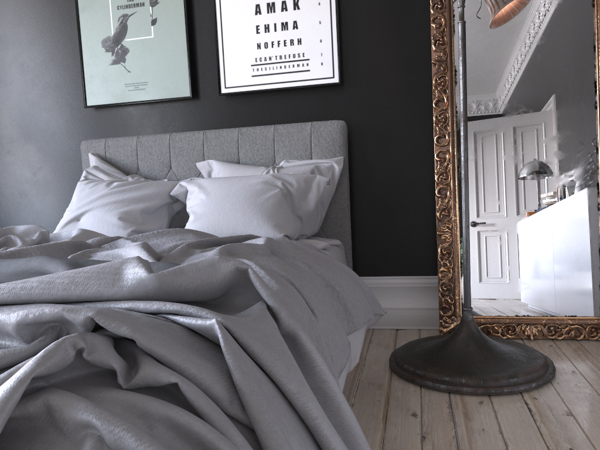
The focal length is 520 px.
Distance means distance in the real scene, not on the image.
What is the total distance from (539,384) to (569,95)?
1.60 metres

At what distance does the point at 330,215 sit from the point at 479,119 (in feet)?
3.31

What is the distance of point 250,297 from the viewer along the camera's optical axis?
1.16m

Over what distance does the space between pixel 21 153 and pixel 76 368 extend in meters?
3.41

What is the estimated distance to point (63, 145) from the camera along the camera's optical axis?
366cm

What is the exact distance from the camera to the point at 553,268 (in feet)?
9.43

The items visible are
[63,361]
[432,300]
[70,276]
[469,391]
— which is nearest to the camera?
[63,361]

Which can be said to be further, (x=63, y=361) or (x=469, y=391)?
(x=469, y=391)

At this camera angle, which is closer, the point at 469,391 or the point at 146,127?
the point at 469,391

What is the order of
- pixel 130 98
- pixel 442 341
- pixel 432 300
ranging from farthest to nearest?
pixel 130 98, pixel 432 300, pixel 442 341

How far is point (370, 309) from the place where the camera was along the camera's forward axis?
220 centimetres

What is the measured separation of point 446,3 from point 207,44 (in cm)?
149

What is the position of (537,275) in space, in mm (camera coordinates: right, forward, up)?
(1320, 2893, -221)

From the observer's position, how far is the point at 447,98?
9.74 feet

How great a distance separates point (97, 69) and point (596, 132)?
3.09 m

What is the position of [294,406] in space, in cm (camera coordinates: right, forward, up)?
(-1, 97, -32)

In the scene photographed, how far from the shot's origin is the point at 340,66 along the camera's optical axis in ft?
10.3

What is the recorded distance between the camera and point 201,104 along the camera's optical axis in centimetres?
341

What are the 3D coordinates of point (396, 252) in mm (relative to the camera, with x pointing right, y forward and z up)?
(599, 3230, -105)

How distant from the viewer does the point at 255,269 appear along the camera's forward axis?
66.0 inches

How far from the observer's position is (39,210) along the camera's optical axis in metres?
3.75

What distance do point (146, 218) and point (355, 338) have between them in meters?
1.43

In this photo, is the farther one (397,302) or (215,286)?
(397,302)
